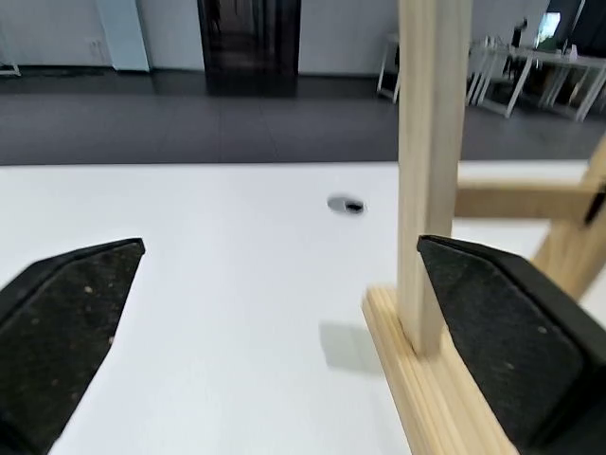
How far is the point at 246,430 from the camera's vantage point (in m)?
0.203

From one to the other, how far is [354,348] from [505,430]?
208 mm

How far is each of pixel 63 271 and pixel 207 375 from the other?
198mm

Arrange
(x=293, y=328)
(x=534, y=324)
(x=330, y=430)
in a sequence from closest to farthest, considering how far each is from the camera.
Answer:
(x=534, y=324)
(x=330, y=430)
(x=293, y=328)

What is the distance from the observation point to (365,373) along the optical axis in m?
0.244

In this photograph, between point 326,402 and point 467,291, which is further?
point 326,402

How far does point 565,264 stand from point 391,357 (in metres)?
0.150

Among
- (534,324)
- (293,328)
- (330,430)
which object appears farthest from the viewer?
(293,328)

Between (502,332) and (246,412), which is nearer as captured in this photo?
(502,332)

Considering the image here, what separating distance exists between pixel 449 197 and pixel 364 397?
0.542ft

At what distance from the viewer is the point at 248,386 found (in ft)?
0.748

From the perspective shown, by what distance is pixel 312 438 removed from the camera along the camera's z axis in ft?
0.663

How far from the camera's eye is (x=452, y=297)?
0.082 m

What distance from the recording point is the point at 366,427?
21.0 cm

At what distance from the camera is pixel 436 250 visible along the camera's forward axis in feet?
0.293

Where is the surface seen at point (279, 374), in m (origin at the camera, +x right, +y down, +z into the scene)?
(-0.015, 0.114, 0.237)

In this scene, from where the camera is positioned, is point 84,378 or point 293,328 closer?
point 84,378

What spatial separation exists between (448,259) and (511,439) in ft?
0.143

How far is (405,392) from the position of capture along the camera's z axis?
8.35 inches

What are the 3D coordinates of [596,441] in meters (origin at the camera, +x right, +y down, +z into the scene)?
(0.051, 0.035, 0.048)

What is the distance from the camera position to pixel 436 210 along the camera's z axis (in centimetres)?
17.1

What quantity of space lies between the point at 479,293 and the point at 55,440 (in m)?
0.102

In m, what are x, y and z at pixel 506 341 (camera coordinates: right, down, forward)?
(0.045, 0.023, 0.062)
